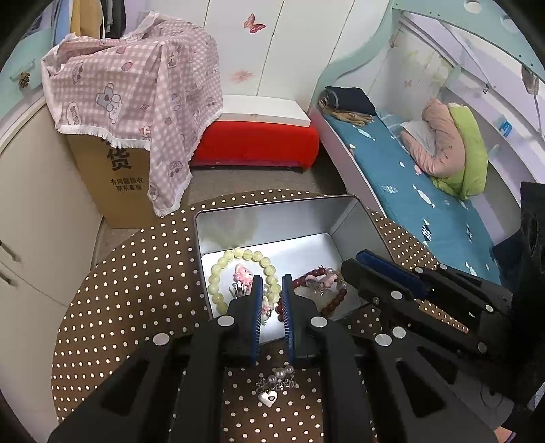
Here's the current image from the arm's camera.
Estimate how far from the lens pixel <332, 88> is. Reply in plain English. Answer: 106.4 cm, roughly.
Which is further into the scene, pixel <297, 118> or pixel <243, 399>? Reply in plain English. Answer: Pixel <297, 118> is farther.
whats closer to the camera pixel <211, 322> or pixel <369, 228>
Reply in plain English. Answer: The nearer one is pixel <211, 322>.
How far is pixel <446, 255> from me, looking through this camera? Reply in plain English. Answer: About 69.5 cm.
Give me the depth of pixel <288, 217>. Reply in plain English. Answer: The camera is 17.9 cm from pixel <288, 217>.
